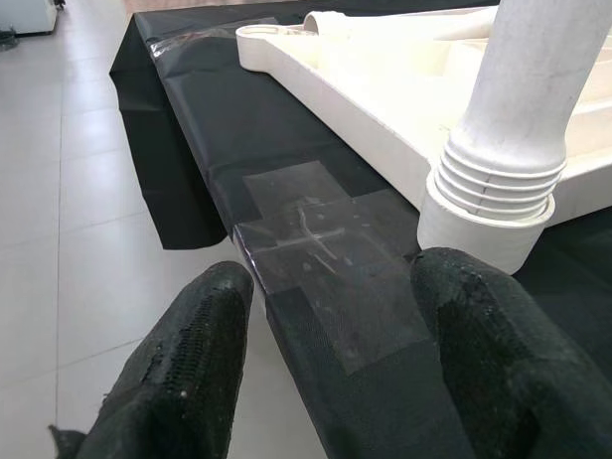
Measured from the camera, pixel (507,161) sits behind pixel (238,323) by 6.9 cm.
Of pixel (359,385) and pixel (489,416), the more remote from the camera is pixel (359,385).
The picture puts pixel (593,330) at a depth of 17.0 cm.
